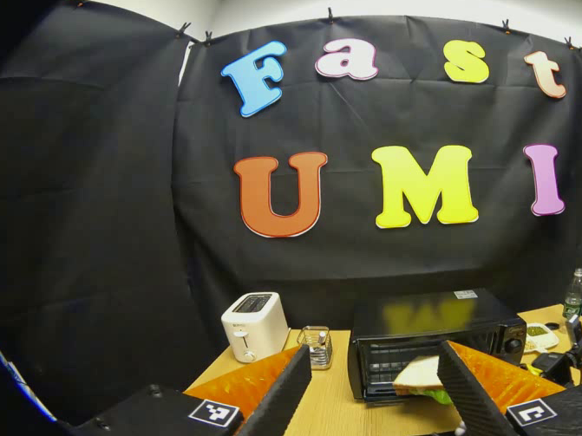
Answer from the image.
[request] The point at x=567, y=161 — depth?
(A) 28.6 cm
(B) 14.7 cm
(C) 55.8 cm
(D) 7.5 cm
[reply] C
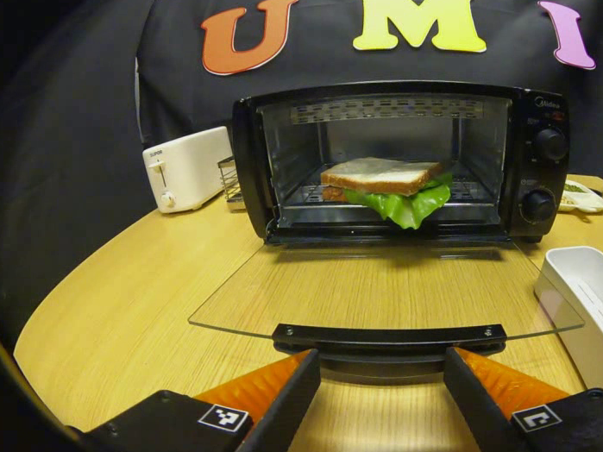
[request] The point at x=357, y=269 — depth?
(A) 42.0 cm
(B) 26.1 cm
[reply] B
